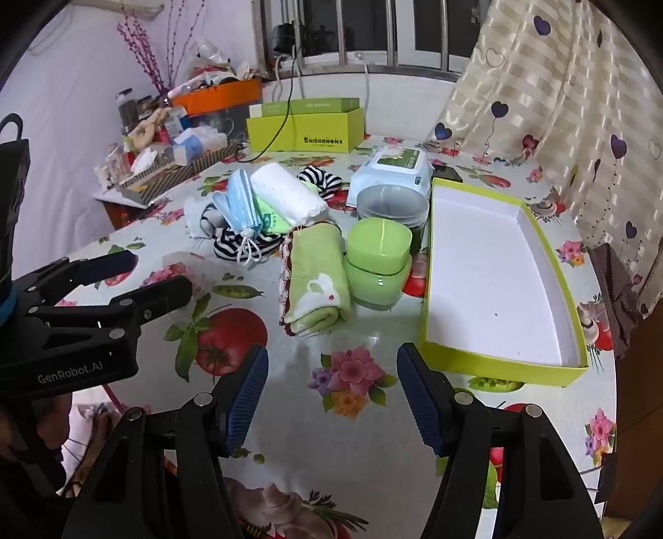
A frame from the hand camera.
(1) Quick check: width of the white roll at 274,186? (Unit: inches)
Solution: I'd estimate 1.7 in.
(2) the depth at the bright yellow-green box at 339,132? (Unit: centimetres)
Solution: Close to 48.9 cm.
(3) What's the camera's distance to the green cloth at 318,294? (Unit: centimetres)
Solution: I'd estimate 17.3 cm.
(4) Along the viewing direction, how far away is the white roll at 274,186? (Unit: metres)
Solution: Maybe 0.263 m.
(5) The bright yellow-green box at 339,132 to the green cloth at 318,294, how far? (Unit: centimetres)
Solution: I'd say 46.1 cm.
